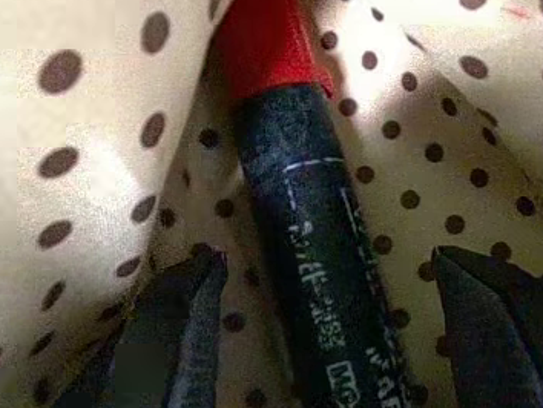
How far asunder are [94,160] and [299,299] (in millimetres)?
47

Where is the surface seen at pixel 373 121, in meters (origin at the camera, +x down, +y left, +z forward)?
(-0.016, -0.020, 0.121)

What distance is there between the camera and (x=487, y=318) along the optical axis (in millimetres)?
78

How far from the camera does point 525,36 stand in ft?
0.268

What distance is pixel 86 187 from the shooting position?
7.3cm

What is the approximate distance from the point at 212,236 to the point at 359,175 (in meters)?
0.031

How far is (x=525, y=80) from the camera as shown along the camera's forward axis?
86mm

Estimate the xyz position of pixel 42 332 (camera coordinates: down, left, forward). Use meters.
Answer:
(0.017, 0.030, 0.080)

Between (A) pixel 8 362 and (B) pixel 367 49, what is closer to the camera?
(A) pixel 8 362

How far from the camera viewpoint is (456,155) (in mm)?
116

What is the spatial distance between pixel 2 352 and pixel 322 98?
6.9 cm

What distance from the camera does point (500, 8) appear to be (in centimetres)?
8.2

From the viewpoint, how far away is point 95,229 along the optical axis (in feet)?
0.253

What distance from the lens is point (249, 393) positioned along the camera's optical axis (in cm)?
11.2

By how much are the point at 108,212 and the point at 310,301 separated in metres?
0.041

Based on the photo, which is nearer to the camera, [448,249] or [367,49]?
[448,249]

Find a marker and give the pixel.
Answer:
[319,329]
